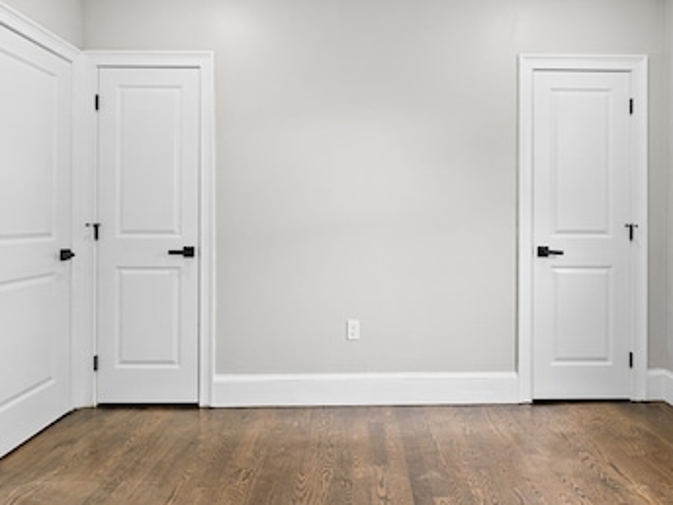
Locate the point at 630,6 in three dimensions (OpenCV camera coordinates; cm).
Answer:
(185, -154, 386)

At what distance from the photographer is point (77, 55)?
3.87 metres

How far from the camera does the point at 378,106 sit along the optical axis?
395 centimetres

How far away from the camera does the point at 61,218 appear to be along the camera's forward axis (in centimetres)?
375

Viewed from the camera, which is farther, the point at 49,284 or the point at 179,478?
the point at 49,284

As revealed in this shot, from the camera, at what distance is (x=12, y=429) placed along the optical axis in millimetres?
3362

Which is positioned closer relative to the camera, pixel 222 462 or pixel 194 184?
pixel 222 462

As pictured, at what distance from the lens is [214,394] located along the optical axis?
13.3 ft

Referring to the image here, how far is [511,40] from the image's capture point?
3904 millimetres

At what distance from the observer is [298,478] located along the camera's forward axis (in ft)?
9.77

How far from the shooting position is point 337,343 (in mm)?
4055

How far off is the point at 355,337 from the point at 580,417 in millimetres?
1379

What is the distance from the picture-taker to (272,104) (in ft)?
13.0

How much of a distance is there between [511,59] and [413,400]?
2.18m

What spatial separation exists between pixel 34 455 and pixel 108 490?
0.65 meters

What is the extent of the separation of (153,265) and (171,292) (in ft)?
0.64

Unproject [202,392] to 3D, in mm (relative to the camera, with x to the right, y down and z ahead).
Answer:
(-796, 828, 4063)

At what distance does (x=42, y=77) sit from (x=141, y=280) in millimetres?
1288

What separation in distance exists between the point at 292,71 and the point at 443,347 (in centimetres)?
193

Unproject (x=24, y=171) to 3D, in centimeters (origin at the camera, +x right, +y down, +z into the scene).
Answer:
(-156, -42, 336)
